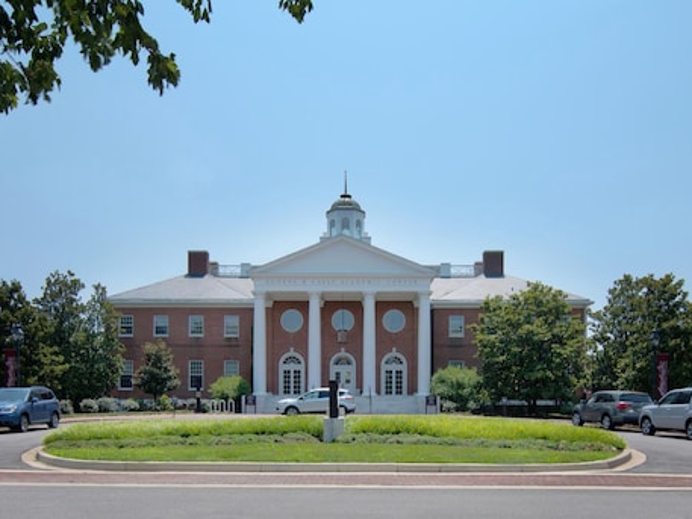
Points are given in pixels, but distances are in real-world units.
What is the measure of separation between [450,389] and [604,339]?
382 inches

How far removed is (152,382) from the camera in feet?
170

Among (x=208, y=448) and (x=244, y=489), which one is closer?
(x=244, y=489)

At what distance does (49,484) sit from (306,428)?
27.9 ft

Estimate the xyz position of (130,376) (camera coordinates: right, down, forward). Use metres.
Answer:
(-14.76, 8.01, 58.73)

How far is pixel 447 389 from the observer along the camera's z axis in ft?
167

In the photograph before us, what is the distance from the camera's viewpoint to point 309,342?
54236 mm

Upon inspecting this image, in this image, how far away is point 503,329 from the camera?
4600 cm

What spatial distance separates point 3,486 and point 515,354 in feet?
114

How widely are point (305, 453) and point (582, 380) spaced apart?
32.1m

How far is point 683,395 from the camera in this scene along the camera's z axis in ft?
87.8

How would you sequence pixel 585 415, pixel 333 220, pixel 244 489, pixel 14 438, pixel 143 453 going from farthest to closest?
1. pixel 333 220
2. pixel 585 415
3. pixel 14 438
4. pixel 143 453
5. pixel 244 489

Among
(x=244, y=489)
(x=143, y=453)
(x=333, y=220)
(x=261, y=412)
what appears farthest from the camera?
(x=333, y=220)

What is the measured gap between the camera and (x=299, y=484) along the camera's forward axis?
1362 centimetres

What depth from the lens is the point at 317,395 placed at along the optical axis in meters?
40.0

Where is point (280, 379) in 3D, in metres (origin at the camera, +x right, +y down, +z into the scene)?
(-4.39, 8.06, 57.92)

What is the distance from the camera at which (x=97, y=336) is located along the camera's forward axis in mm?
47968

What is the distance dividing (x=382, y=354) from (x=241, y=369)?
9.86m

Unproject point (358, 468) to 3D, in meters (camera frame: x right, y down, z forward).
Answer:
(0.21, 3.71, 15.31)

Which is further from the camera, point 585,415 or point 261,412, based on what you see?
point 261,412

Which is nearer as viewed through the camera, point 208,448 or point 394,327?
point 208,448

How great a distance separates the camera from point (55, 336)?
152 ft

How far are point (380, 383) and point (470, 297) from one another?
28.8 ft
